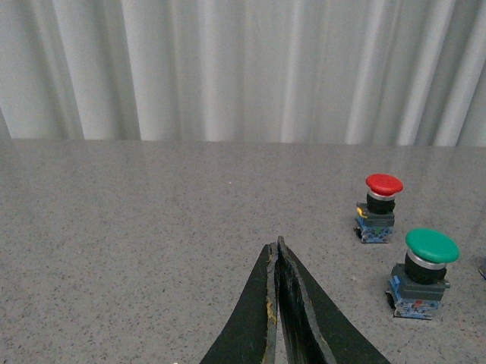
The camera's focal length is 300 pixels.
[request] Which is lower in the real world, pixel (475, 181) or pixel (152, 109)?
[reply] Of pixel (475, 181) and pixel (152, 109), pixel (475, 181) is lower.
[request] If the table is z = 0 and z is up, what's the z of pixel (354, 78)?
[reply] Measured up from the table, pixel (354, 78) is at 133 mm.
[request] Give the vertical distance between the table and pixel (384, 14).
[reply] Relative to the table, the height of pixel (384, 14) is 247 mm.
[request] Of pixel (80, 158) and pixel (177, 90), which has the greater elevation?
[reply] Of pixel (80, 158) and pixel (177, 90), pixel (177, 90) is higher.
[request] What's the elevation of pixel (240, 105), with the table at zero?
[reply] Measured up from the table, pixel (240, 105) is at 74 mm.
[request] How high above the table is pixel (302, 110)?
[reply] Relative to the table, the height of pixel (302, 110) is 67 mm.
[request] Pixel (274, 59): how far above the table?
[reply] Relative to the table, the height of pixel (274, 59) is 166 mm.
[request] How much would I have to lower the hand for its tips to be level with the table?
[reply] The fingertips are 164 mm off the table.
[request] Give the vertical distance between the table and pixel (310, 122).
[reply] Relative to the table, the height of pixel (310, 122) is 41 mm.
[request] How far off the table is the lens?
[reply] The lens's height over the table is 229 mm.
